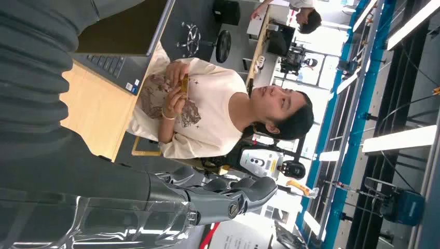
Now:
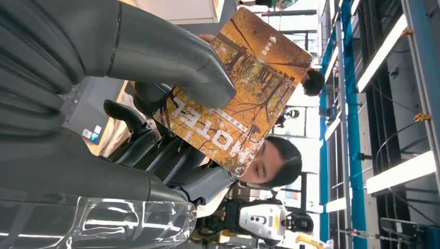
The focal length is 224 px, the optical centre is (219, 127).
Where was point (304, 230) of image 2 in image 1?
[296, 176]
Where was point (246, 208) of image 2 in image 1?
[248, 150]
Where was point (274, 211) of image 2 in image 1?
[273, 157]
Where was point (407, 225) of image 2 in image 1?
[386, 186]
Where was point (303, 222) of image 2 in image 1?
[297, 169]
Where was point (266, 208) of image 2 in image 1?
[266, 153]
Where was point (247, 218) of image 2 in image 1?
[247, 158]
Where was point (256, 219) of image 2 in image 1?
[255, 161]
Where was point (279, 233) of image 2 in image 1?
[274, 176]
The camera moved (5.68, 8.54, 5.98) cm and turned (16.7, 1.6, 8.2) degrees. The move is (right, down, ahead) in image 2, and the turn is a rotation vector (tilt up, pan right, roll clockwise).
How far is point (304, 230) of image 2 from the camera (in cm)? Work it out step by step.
Match in image 1: (296, 176)
Lens distortion: small
Corrected for the turn = (296, 176) rotated by (-16.7, -1.6, -8.2) degrees = (309, 237)
Disparity in y = 237 - 230 = 7 px, too small to triangulate
Estimated depth ~ 193.7 cm
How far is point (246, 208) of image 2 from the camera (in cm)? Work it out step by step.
Match in image 1: (248, 150)
Lens distortion: small
Corrected for the turn = (248, 150) rotated by (-16.7, -1.6, -8.2) degrees = (252, 215)
Disparity in y = 215 - 208 = 7 px, too small to triangulate
Estimated depth ~ 187.1 cm
